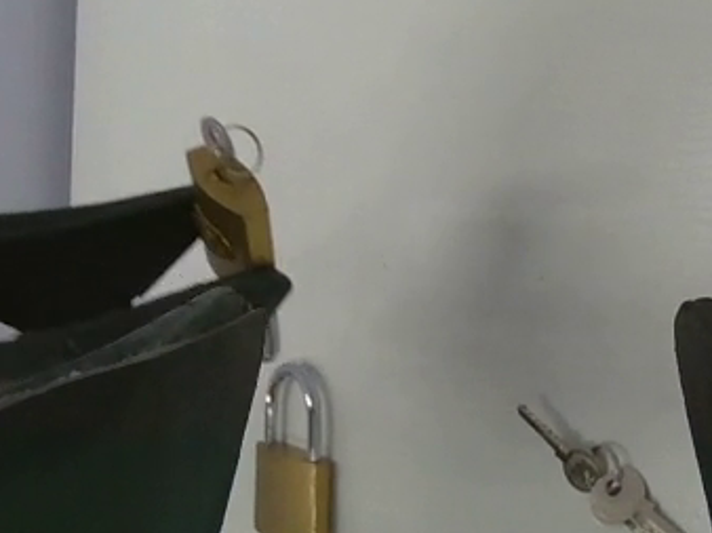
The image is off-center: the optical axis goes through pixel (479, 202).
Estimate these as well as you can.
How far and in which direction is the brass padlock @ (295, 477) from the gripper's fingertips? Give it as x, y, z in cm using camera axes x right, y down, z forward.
(-9.7, 13.1, 30.0)
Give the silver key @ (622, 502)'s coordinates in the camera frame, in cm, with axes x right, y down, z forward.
(5.3, 11.0, 30.2)
